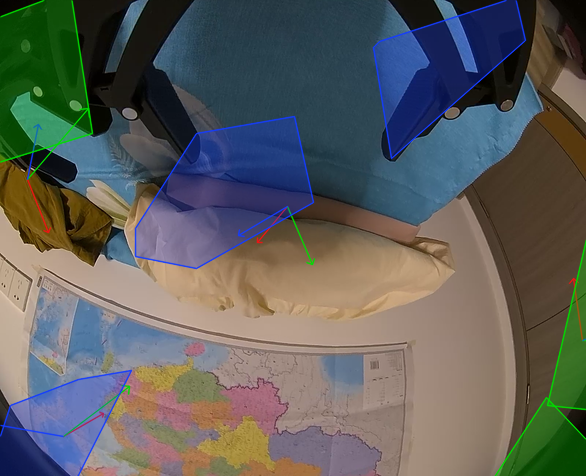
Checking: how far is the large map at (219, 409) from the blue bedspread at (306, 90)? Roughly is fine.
46cm
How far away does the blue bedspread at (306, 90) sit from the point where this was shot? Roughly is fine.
16cm
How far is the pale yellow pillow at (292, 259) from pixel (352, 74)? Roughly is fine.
18cm
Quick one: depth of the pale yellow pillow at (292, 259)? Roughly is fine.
22cm
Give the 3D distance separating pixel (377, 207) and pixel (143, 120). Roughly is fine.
26cm
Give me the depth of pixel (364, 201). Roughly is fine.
26cm
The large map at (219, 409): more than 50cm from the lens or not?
no
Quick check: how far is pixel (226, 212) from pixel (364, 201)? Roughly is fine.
16cm
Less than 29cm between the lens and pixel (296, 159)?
yes
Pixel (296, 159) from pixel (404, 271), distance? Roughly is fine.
19cm
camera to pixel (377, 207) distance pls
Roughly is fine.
27cm
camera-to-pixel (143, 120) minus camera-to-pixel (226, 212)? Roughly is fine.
-14cm
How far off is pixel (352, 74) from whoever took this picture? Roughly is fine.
15cm
